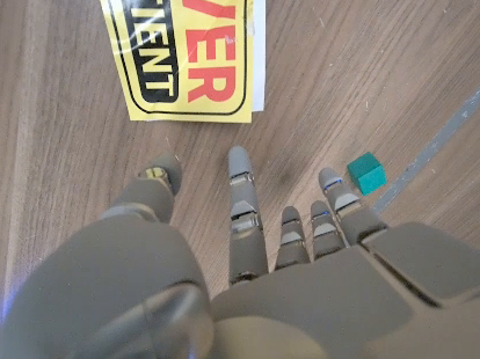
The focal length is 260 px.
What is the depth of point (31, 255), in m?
0.269
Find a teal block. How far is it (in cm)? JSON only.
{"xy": [366, 169], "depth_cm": 25.7}
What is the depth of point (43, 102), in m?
0.193
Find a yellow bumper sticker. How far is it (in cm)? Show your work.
Pixel: (181, 35)
Edges: (114, 56), (252, 56)
Span in the image = 252 - 114 = 138 px
Real span ~ 9.6 cm
Depth = focal length * real span / span in the image = 260 * 9.6 / 138 = 18.1 cm
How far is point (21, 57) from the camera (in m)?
0.175
